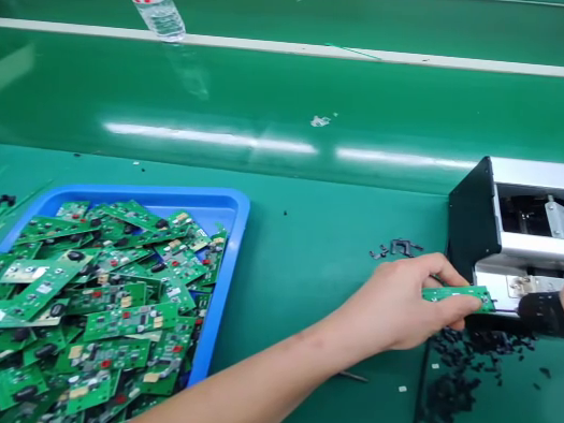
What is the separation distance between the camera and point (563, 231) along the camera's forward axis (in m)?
0.280

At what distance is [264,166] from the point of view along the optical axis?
0.516m

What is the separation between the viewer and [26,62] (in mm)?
918

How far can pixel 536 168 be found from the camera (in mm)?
294

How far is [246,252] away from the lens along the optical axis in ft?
1.514

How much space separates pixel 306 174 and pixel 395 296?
273mm

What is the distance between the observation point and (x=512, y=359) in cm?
36.4

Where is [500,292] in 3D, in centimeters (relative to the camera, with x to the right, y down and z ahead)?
(20.4, 10.0, 31.6)

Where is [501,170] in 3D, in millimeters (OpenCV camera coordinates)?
(212, -50, 294)

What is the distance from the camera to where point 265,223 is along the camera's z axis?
0.466 meters

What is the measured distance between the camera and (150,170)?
527 millimetres

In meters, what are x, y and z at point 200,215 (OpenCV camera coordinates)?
(-0.102, 0.001, 0.475)

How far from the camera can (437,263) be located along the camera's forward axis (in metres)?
0.310

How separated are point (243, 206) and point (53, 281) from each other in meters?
0.196
